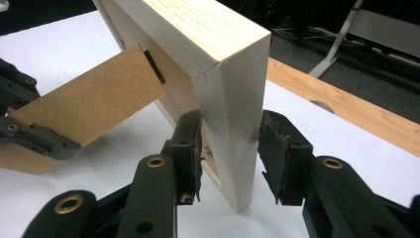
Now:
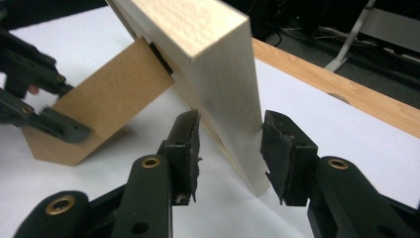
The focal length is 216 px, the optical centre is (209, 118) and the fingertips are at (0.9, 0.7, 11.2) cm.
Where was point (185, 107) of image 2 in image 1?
[167, 118]
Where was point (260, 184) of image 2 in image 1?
[243, 199]
